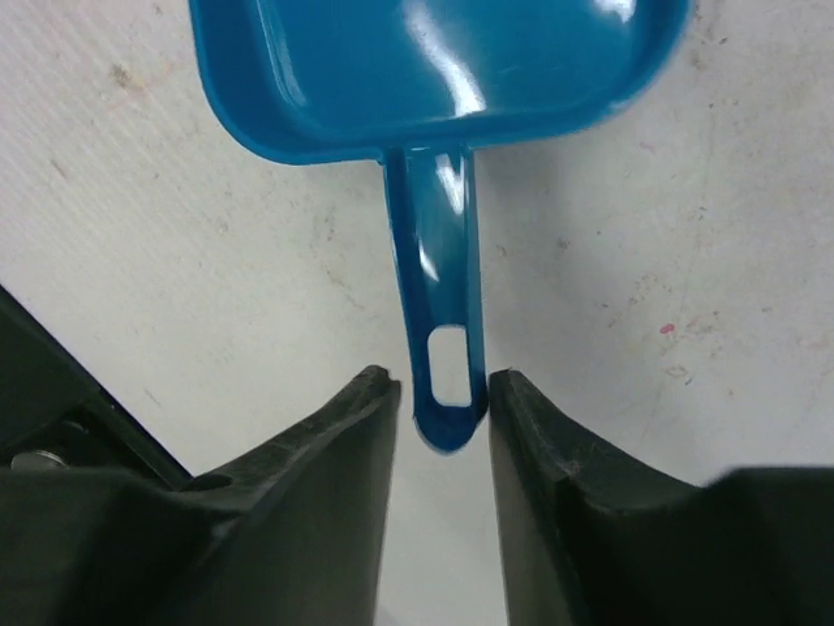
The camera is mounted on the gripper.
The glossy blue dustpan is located 78 mm from the end effector's fingertips.
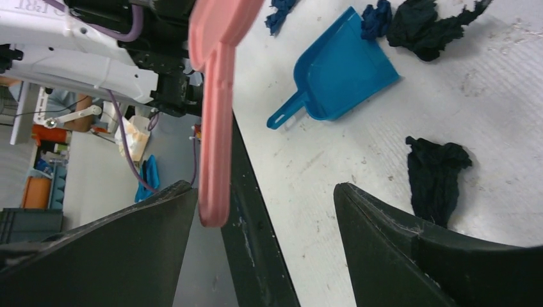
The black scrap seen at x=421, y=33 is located 225 mm from the end effector's fingertips.
